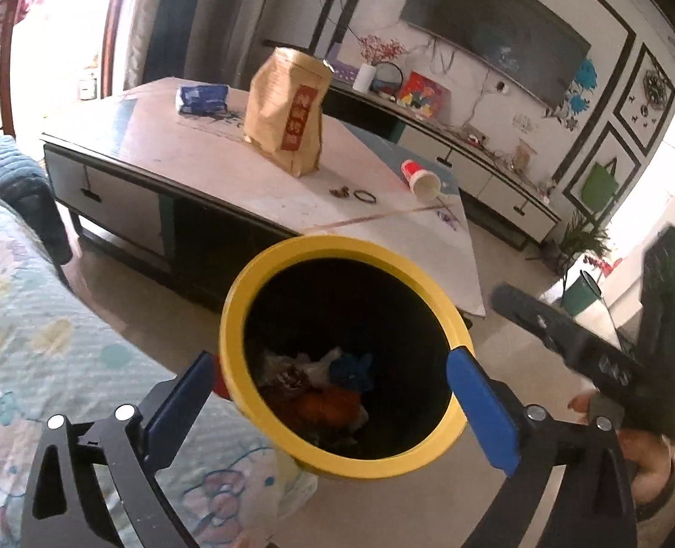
What's the z-distance of the standing brown paper bag seen at <289, 112> from the camera (cm)? -> Roughly 47 centimeters from the viewpoint.
Tell me how far into the scene the red paper cup seen at <420, 179> sits, measured from the camera. (Unit: cm) -> The red paper cup seen at <420, 179> sits about 66 centimeters away.
Is it more than 20 centimeters from the camera to the dark crinkled wrapper seen at <289, 382>? -> yes
the camera and the table seen at <189, 145> more than 100 centimeters apart? -> no
Could you check which is nearer to the camera, the yellow-rimmed bin seen at <236, 352> or the blue packet seen at <203, 98>? -> The yellow-rimmed bin, it seems.
depth of the pale wrapper seen at <321, 366>
(Unit: cm) -> It's 43 centimeters away.
distance camera the crumpled blue glove seen at <351, 373>
(Unit: cm) -> Roughly 43 centimeters from the viewpoint.
